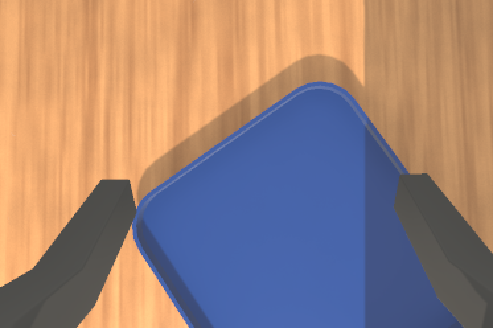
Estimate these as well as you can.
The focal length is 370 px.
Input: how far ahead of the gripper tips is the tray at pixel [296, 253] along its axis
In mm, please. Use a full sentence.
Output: In the gripper's forward direction, the gap from the tips to the tray at pixel [296, 253] measures 76 mm.
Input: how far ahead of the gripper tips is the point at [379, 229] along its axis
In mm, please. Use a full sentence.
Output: In the gripper's forward direction, the gap from the tips to the point at [379, 229] measures 81 mm.
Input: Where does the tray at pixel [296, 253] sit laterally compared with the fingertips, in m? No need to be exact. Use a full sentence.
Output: Centering the tool tip on the tray at pixel [296, 253] calls for a sideways translation of 0.02 m right.
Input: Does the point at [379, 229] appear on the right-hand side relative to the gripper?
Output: Yes.
